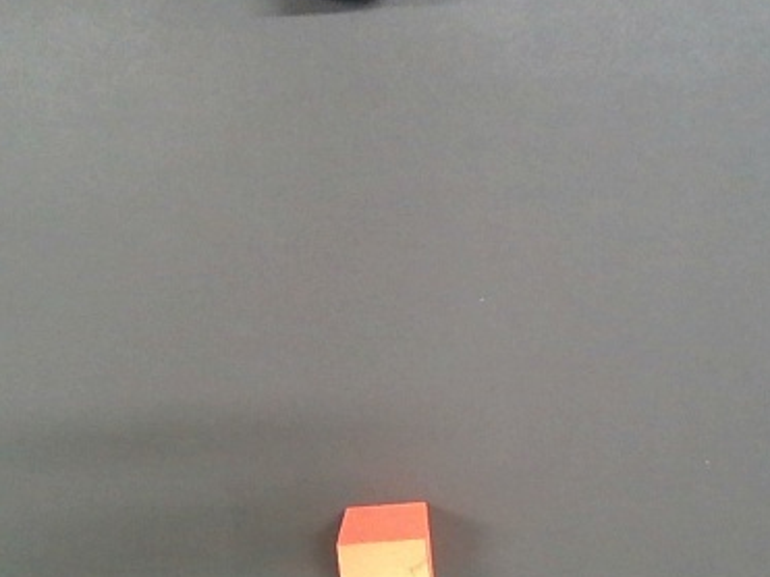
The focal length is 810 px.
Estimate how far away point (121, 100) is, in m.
0.533
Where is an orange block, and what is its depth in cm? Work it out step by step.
Position in the image: (385, 551)
Edges: (338, 568), (431, 561)
Size in the image = sqrt((431 - 338)**2 + (568 - 561)**2) = 93 px
Physical size ~ 6.4 cm
Depth = focal length * physical size / size in the image = 810 * 6.4 / 93 = 55.7 cm
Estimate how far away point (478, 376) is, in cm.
57.3
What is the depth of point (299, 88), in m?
0.526
